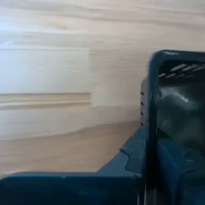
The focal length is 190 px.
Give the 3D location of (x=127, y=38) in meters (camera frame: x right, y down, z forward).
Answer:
(0.020, -0.051, 0.148)

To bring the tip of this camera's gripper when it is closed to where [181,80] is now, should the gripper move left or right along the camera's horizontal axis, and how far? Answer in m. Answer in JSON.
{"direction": "right", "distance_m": 0.035}

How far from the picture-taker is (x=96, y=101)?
0.154m

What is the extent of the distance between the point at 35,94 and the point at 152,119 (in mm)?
97

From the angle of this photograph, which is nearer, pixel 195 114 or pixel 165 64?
pixel 165 64

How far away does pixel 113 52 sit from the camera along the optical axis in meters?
0.149

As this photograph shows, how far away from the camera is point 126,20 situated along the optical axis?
14.5cm

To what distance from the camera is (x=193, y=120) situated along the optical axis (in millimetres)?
150

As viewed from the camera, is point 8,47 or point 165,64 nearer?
point 165,64

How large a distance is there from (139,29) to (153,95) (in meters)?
0.084

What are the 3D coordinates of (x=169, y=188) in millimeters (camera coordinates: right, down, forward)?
(26, 33, 67)

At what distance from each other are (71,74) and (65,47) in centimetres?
2.0

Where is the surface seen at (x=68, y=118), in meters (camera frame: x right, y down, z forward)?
(-0.026, 0.013, 0.154)

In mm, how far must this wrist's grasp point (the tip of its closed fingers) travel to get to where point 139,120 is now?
52

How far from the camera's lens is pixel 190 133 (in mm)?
152

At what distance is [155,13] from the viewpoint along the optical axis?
147 millimetres

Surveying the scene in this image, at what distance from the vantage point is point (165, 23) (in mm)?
149

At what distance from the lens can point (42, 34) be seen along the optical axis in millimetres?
140

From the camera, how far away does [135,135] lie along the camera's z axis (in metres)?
0.090

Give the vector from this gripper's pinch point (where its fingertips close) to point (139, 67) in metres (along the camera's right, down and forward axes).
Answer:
(0.002, -0.050, 0.047)

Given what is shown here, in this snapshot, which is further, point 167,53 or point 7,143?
point 7,143

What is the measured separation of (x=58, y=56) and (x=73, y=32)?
0.021m

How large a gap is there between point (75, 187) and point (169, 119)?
13.0 cm

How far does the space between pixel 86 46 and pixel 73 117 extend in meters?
0.057

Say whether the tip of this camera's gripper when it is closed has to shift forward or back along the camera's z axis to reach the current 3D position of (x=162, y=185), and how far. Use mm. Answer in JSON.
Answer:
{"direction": "back", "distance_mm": 30}
